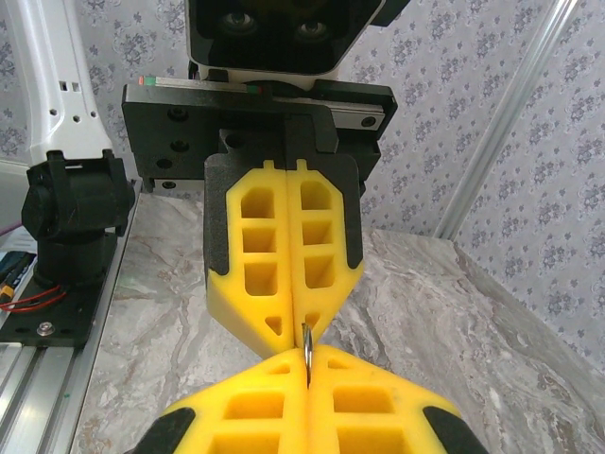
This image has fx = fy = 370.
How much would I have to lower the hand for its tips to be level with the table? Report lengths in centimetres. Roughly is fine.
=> The drop is 23 cm.
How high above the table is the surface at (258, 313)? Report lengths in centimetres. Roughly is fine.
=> It's 23 cm up.
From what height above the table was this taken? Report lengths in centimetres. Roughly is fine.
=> It's 30 cm up.
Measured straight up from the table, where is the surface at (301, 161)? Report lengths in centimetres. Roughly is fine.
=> It's 27 cm up.
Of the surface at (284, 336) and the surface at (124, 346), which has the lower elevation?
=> The surface at (124, 346) is lower.
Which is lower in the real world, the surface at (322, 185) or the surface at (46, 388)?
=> It's the surface at (46, 388).
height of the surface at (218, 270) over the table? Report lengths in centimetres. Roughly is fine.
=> It's 24 cm up.
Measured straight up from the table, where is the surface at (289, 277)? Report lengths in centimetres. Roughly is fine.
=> Its height is 24 cm.
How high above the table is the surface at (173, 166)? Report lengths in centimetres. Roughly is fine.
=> It's 25 cm up.
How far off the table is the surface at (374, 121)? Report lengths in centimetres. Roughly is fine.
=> Its height is 29 cm.
